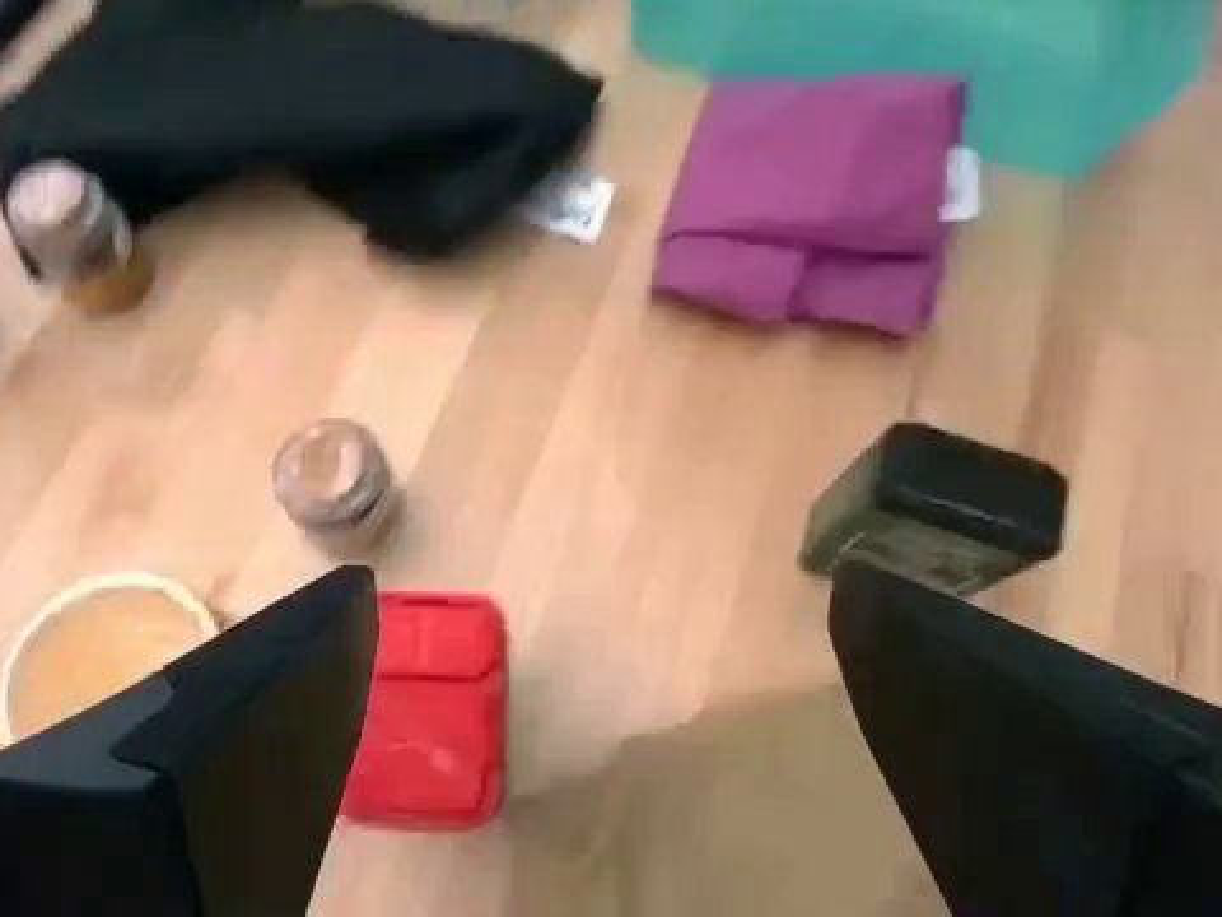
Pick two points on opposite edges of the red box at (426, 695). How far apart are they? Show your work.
Physical span ≈ 6.6 cm
Endpoints: (420, 830), (431, 591)
Apparent span = √((431 - 420)² + (830 - 591)²) = 239 px
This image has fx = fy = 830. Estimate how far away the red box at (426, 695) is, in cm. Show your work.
Depth = focal length · physical span / apparent span = 830 · 6.6 / 239 = 22.9 cm
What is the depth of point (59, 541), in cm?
33.7
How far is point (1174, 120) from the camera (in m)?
0.42
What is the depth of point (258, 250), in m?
0.39
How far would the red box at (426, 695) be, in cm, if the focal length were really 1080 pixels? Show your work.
Depth = focal length · physical span / apparent span = 1080 · 6.6 / 239 = 29.8 cm
